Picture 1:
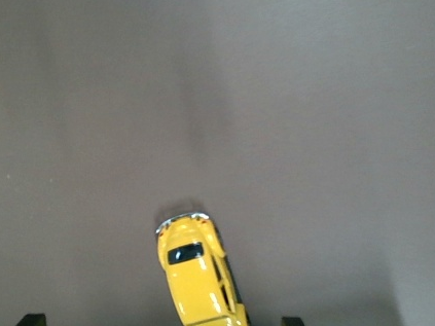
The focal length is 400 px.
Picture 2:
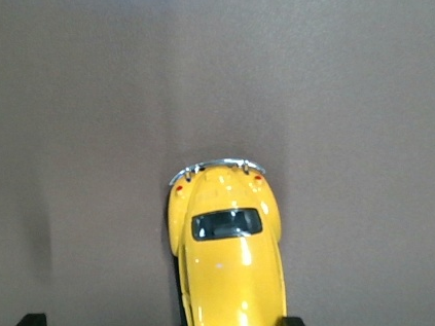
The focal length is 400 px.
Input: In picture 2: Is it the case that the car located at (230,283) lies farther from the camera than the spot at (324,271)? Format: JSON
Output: {"answer": false}
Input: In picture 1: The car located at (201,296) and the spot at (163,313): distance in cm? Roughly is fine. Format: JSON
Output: {"answer_cm": 5}
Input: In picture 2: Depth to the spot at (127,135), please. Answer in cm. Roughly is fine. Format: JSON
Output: {"answer_cm": 17}
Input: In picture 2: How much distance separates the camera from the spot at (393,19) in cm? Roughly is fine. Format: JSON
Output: {"answer_cm": 18}
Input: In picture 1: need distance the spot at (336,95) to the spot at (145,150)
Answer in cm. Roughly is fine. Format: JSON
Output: {"answer_cm": 14}
